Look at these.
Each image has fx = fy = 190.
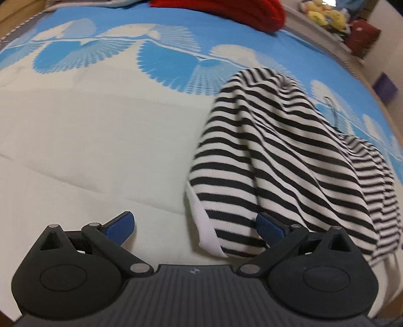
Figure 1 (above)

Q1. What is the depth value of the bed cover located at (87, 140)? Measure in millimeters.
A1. 221 mm

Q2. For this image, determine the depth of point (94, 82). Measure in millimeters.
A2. 272 mm

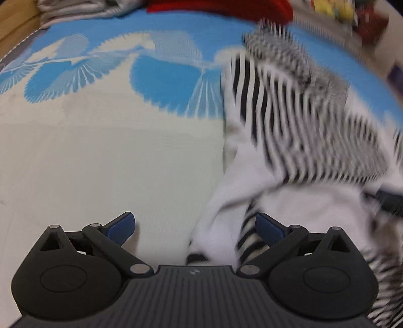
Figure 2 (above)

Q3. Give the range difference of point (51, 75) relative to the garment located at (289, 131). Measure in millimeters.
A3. 50 mm

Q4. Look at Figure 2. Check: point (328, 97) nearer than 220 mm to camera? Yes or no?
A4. No

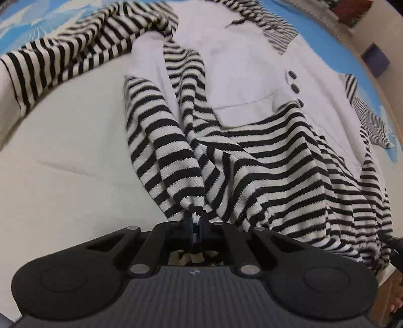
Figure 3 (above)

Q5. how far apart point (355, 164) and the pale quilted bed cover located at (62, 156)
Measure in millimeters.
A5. 463 mm

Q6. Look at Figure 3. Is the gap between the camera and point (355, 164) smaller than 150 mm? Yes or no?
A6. No

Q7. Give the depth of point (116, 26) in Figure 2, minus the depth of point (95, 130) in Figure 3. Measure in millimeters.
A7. 261 mm

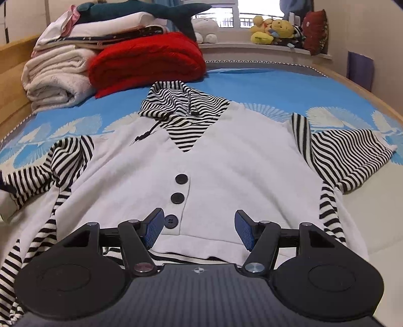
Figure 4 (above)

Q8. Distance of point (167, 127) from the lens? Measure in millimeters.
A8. 472 mm

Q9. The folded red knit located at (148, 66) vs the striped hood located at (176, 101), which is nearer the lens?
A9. The striped hood

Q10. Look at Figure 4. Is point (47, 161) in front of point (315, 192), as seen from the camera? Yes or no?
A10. No

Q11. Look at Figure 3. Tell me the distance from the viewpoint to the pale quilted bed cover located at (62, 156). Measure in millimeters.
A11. 157 mm

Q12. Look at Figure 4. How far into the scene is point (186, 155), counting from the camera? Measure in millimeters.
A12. 377 mm

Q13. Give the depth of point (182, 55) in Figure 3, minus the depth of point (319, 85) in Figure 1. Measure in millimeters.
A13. -255 mm

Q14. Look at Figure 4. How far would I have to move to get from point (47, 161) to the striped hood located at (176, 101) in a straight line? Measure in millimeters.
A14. 416 mm

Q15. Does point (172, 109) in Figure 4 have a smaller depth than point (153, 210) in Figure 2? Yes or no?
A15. No

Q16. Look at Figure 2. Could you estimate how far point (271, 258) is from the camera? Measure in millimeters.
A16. 67 mm

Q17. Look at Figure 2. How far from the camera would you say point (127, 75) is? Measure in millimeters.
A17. 289 mm

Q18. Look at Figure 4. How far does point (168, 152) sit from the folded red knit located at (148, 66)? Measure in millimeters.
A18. 605 mm

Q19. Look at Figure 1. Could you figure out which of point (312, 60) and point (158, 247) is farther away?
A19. Point (312, 60)

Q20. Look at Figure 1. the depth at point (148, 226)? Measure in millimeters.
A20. 194 mm

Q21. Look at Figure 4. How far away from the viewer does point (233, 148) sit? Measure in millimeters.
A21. 379 mm

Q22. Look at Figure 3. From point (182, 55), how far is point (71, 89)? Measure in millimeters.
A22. 153 mm

